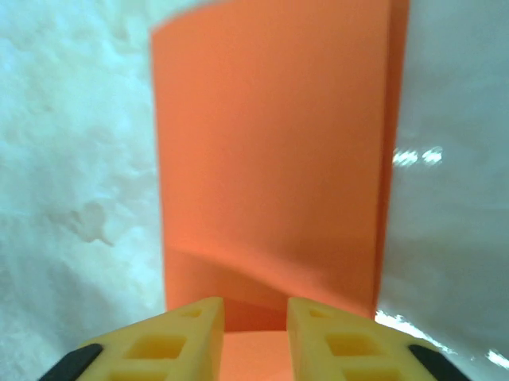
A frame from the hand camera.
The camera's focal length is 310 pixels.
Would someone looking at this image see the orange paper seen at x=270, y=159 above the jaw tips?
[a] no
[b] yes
b

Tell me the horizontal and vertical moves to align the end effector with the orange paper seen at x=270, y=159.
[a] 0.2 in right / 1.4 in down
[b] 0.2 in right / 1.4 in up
b

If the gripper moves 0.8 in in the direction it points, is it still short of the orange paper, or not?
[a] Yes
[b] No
a

